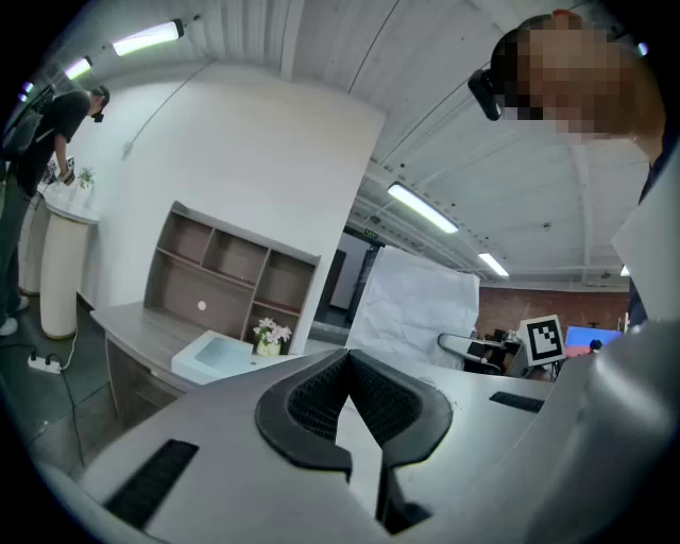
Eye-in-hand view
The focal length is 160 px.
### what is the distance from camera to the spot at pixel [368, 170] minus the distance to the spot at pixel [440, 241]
My estimate is -1.33 m.

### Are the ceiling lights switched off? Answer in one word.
No

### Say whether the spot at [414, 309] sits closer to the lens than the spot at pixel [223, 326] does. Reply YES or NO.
YES

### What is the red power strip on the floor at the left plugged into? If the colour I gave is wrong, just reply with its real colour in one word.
White

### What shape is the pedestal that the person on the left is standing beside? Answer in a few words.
A round column

